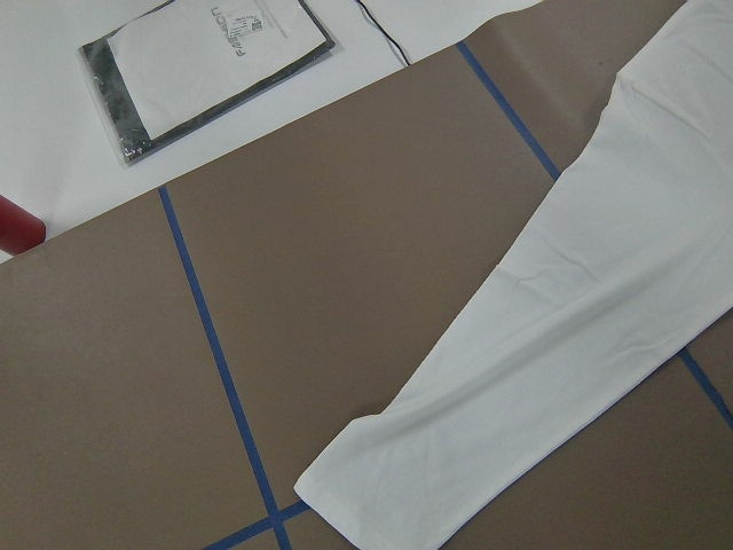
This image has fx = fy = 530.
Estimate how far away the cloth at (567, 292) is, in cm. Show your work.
Real size ≈ 17.2 cm
Edges: (511, 248), (659, 364)
Size in pixels = √((659 − 511)² + (364 − 248)²) = 188 px
Depth = focal length × real size / size in pixels = 530 × 17.2 / 188 = 48.5 cm
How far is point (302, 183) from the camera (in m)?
0.611
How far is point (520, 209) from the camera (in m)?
0.559
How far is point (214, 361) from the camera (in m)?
0.552
